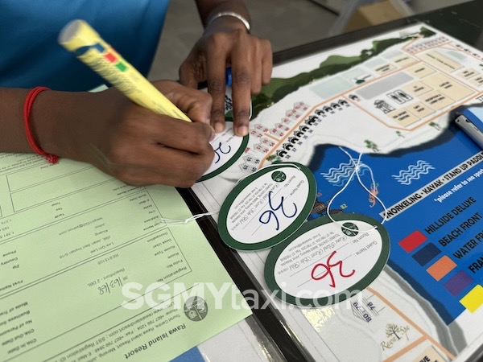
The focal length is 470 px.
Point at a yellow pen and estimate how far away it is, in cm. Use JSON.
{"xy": [115, 68], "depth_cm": 28.5}
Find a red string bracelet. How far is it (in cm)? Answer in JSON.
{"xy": [27, 125], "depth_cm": 36.4}
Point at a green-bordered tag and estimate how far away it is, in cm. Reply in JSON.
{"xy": [328, 260], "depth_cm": 32.3}
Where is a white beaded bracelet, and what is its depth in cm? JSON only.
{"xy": [229, 14], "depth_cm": 50.9}
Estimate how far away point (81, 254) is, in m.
0.321
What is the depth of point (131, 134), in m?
0.332
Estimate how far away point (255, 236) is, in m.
0.334
